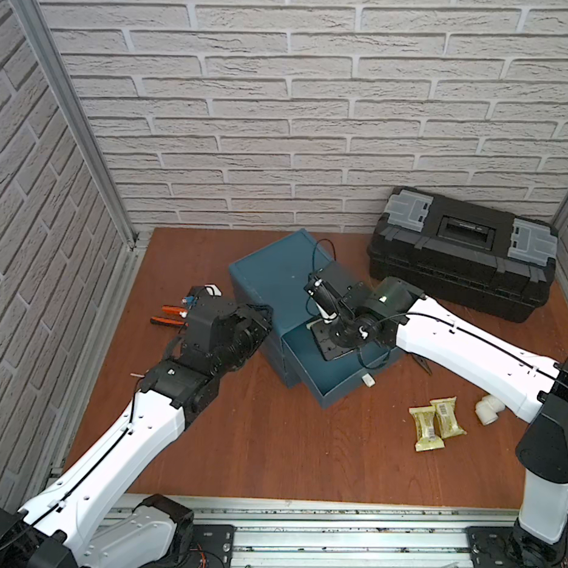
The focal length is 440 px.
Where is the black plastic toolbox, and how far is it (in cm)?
(469, 253), 97.0 cm
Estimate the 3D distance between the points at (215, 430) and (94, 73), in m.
0.781
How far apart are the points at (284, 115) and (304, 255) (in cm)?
34.0
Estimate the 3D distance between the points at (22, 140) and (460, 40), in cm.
85.7
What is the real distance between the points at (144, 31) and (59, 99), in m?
0.241
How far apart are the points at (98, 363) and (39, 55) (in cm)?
64.7
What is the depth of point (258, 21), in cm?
83.7
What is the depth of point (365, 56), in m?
0.890
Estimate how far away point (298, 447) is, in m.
0.869
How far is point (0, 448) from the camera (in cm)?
77.0
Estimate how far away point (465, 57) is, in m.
0.886
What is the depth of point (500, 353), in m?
0.504
